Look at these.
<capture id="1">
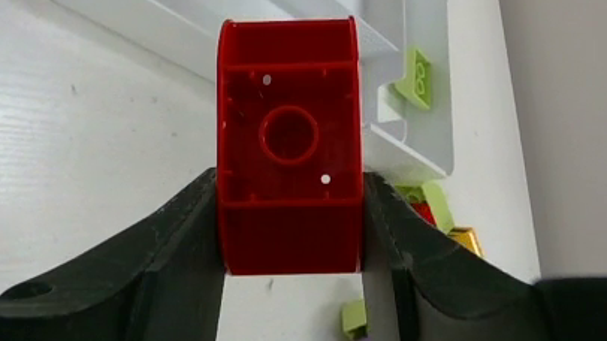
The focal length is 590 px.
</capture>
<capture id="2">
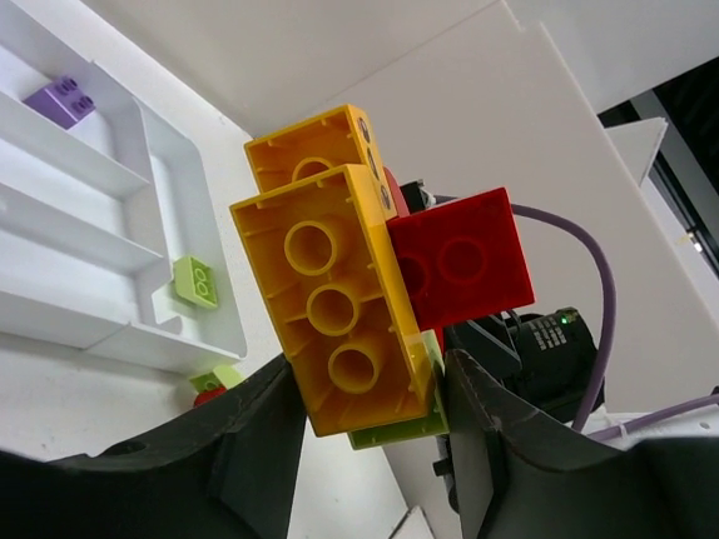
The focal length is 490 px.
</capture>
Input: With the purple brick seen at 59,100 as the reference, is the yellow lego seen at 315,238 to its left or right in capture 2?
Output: right
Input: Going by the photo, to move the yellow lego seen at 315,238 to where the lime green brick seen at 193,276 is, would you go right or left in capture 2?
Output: left
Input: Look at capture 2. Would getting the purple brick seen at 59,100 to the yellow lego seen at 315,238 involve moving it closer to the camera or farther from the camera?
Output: closer
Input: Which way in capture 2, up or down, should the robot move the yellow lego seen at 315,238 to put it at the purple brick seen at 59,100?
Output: up
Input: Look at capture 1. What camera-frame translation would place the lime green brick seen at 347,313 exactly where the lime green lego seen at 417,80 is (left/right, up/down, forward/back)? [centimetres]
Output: 6.3 cm right / 15.9 cm up / 11.5 cm forward
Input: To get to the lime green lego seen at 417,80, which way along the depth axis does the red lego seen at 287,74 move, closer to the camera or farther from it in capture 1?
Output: farther
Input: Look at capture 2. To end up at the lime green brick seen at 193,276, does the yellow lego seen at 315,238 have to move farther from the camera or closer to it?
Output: farther
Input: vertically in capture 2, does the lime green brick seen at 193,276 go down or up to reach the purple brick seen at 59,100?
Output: up
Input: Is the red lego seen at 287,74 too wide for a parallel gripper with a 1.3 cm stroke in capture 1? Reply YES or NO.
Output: YES
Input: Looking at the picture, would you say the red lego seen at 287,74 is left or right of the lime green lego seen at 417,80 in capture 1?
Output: left
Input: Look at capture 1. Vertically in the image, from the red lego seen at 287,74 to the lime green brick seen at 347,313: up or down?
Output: down
